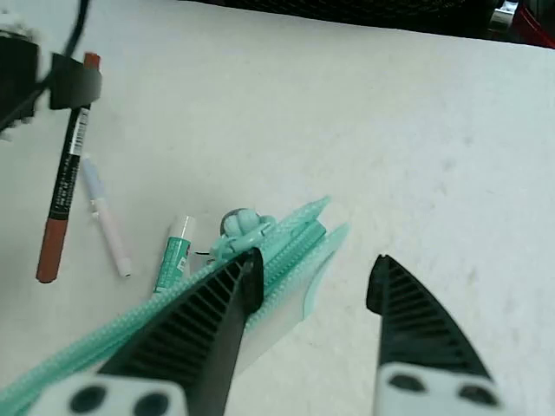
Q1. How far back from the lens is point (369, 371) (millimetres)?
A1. Approximately 271 mm

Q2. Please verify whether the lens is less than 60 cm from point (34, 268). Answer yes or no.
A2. Yes

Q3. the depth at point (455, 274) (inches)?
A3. Approximately 11.1 in

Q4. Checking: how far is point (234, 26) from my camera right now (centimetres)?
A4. Approximately 33.9 cm

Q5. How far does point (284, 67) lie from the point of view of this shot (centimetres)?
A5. Approximately 32.8 cm

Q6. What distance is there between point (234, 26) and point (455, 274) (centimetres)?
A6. Approximately 27.0 cm

